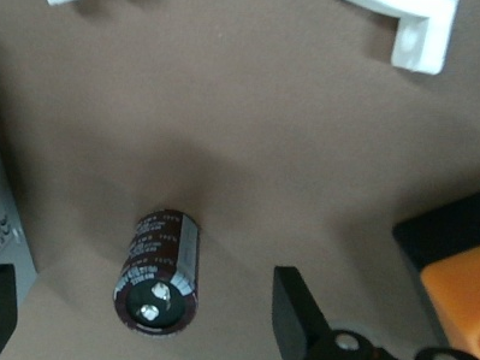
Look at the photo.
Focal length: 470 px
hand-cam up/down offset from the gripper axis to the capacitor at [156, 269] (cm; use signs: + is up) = 1.1
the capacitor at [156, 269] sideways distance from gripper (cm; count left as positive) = -0.5
